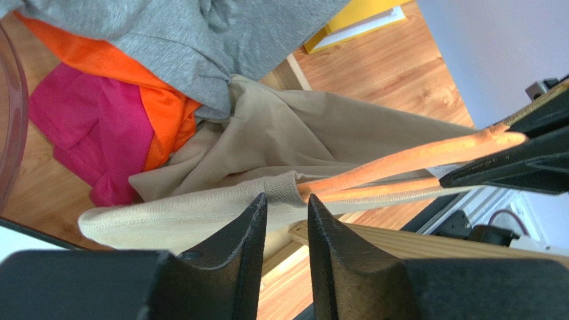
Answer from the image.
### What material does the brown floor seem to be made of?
Wood

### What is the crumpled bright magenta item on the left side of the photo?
A piece of cloth

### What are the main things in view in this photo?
Crumpled clothes, gripper fingers, floor, yellow object

### Compute the distance along the gripper's forward axis from the finger tips to the crumpled beige cotton t-shirt seen at x=321, y=133. Report lengths in centimetres.
20.4 centimeters

### Do I correct left or right to get aligned with the crumpled beige cotton t-shirt seen at x=321, y=133?
Right

